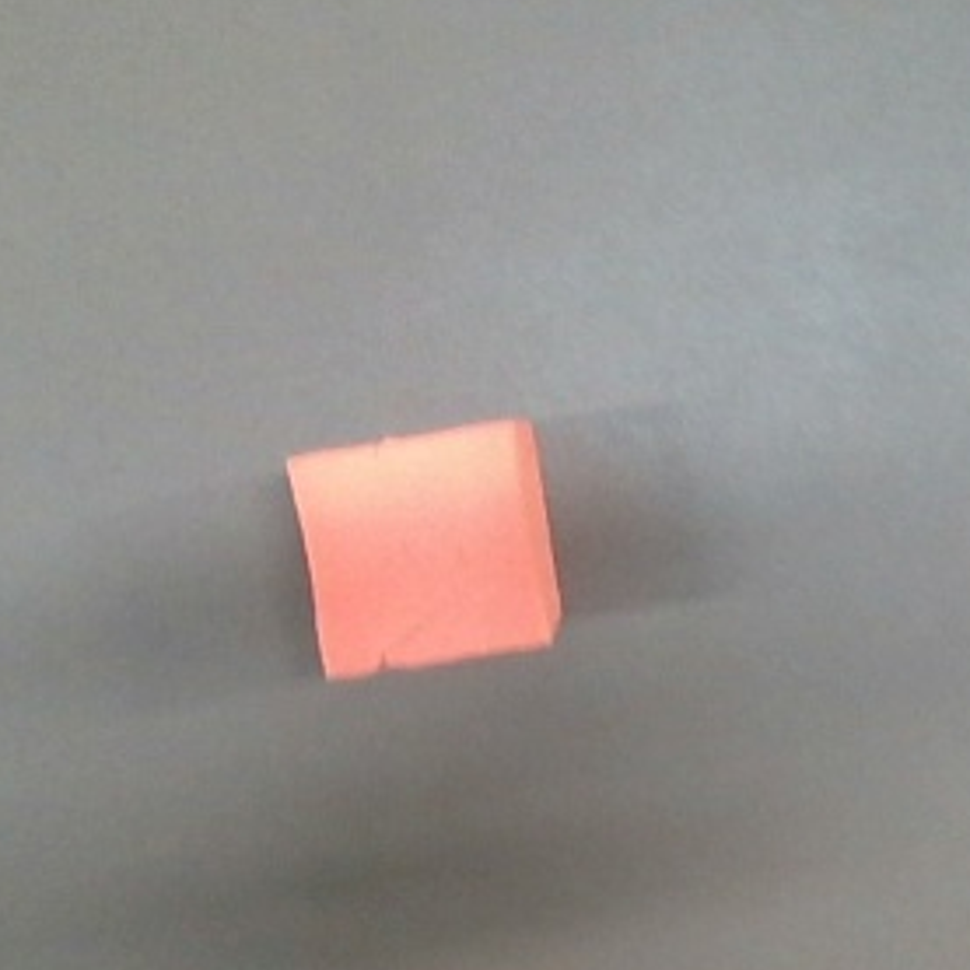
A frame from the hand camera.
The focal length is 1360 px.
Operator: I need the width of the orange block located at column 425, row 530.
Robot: 2.6 in
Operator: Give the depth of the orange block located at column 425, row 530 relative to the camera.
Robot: 14.5 in
